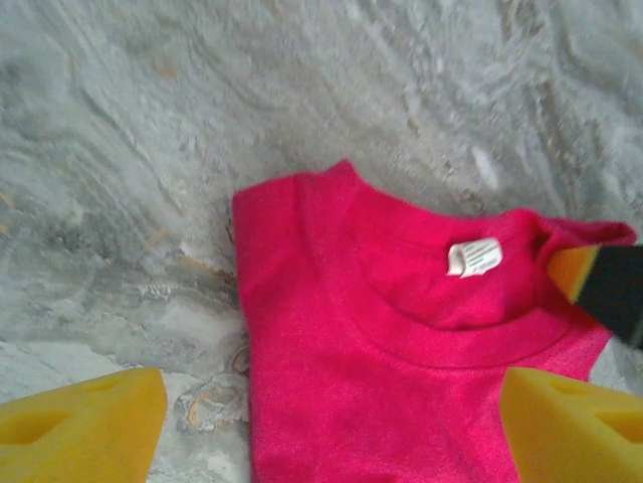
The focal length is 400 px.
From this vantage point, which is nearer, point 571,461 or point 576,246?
point 571,461

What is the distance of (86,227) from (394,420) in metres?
0.162

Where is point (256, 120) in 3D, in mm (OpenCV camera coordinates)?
(-32, -56, 180)

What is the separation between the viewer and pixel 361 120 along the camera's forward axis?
0.208 m

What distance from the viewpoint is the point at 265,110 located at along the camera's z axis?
18.2cm

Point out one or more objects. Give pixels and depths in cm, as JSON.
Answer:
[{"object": "shirt", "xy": [402, 372], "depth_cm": 19.9}]

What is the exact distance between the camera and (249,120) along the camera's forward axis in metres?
0.179

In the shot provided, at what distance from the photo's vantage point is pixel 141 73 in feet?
0.515

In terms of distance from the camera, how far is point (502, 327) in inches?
8.93

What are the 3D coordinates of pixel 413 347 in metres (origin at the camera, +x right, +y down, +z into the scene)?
(0.045, 0.054, 0.202)

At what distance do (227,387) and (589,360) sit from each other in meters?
0.224

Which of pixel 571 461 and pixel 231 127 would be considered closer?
pixel 571 461

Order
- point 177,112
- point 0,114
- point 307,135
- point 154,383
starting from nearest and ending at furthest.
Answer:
1. point 154,383
2. point 0,114
3. point 177,112
4. point 307,135

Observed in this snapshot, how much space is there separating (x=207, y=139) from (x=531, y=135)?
0.226 m

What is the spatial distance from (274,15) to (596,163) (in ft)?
0.919

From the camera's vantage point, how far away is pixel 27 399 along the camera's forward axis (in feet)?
0.240

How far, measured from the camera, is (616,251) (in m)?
0.214

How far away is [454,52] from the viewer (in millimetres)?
240
